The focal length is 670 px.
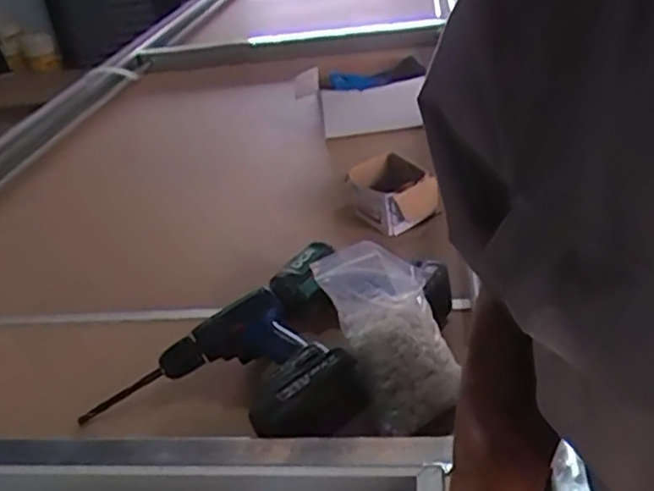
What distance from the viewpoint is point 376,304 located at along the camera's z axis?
0.742 meters

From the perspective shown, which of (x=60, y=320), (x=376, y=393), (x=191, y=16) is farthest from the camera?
(x=191, y=16)

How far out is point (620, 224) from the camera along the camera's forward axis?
0.275 m

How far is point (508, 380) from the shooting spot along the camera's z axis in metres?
0.405

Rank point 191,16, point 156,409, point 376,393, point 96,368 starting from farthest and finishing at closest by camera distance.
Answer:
point 191,16, point 96,368, point 156,409, point 376,393

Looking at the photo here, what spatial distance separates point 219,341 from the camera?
79.4 cm

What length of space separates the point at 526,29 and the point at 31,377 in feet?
3.199

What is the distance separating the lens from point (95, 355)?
110.3 cm

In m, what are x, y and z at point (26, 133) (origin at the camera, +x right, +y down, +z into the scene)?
(-0.683, -0.255, 1.534)

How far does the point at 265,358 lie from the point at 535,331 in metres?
0.553

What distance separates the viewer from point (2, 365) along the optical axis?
0.992m

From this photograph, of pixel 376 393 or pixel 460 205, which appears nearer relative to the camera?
pixel 460 205

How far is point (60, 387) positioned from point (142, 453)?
0.522 metres

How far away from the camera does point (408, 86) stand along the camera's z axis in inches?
58.08

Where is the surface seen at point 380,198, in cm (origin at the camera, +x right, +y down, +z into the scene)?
(8.5, -7.5, 107.3)

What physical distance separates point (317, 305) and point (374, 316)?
0.561 feet

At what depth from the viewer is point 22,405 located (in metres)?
1.057

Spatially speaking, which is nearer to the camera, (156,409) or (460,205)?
(460,205)

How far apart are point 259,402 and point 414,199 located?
485mm

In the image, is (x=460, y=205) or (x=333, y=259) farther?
(x=333, y=259)

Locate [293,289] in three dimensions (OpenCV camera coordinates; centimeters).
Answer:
(-4.4, 5.7, 88.5)

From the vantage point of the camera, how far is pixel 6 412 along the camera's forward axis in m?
1.046

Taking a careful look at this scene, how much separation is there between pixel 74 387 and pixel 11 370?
0.124 m
